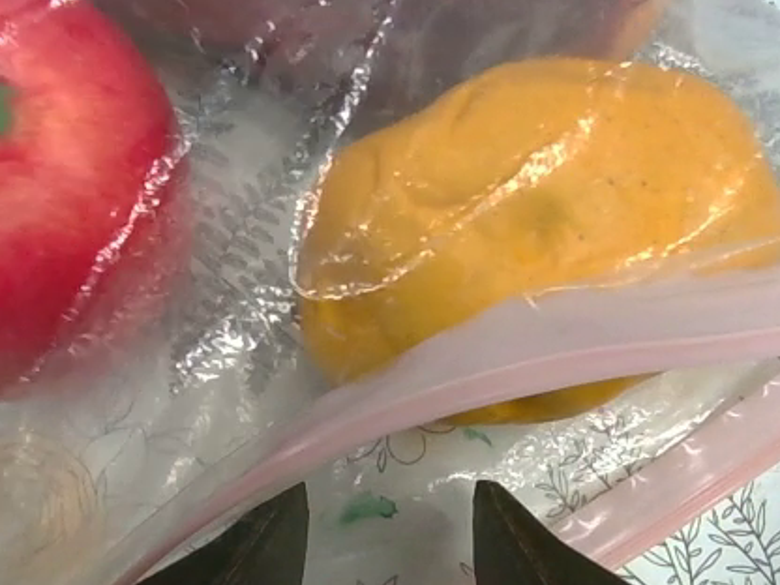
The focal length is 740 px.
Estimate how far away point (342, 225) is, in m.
0.137
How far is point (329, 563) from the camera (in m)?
0.165
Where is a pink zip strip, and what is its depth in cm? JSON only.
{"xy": [638, 323], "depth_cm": 13.1}
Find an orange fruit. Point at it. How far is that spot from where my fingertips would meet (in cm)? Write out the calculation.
Where the fingertips would meet: pixel (387, 500), depth ≈ 14.9 cm
Orange fruit: pixel (544, 210), depth ≈ 13.0 cm
Forward = object depth − fingertip depth = 13.0 − 14.9 = -1.9 cm
Right of the fingertips ≈ 2.8 cm
Down from the fingertips ≈ -5.3 cm
Straight-line distance = √(forward² + right² + down²) = √((-1.9)² + 2.8² + (-5.3)²) = 6.3 cm
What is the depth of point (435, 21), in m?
0.172
